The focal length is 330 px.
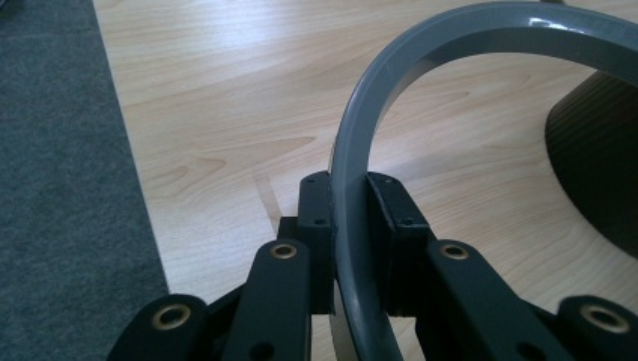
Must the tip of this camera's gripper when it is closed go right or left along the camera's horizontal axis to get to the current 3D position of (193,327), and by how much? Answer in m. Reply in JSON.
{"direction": "left", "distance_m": 0.031}

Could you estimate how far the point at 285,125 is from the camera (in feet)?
0.843

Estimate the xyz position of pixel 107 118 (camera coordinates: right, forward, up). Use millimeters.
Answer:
(-592, 913, 174)

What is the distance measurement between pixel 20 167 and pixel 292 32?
88.3 centimetres

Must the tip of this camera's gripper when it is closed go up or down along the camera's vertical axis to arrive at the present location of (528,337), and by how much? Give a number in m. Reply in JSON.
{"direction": "down", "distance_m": 0.017}

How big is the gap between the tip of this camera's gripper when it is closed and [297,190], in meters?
0.126

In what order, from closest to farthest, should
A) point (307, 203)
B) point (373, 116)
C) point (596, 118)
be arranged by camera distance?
point (307, 203) → point (373, 116) → point (596, 118)

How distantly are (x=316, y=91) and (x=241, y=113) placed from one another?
69 millimetres

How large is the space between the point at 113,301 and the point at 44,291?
14.5 cm

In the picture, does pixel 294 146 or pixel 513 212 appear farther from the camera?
pixel 513 212

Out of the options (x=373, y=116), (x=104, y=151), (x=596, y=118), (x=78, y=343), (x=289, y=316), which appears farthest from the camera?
(x=104, y=151)

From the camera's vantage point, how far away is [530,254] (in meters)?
0.259

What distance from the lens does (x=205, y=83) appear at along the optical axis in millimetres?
256

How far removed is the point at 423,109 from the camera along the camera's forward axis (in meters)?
0.301

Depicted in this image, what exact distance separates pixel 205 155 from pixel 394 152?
149 millimetres

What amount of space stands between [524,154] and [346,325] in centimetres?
30.1

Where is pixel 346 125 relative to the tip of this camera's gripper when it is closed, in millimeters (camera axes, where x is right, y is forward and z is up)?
(-1, -7, 24)

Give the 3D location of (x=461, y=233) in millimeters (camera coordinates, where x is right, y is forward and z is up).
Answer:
(112, 253, -42)

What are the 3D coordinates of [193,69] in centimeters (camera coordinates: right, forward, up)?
(-9.9, 25.8, 8.7)

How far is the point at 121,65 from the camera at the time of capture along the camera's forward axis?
9.64 inches

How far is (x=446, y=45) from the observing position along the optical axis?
0.138 metres

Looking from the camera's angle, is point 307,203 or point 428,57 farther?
point 428,57

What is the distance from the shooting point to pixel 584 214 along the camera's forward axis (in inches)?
11.36

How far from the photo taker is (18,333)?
67.4 cm

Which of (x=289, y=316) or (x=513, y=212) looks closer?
(x=289, y=316)

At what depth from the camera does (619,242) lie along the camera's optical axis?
280mm

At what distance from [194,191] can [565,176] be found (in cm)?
31.8
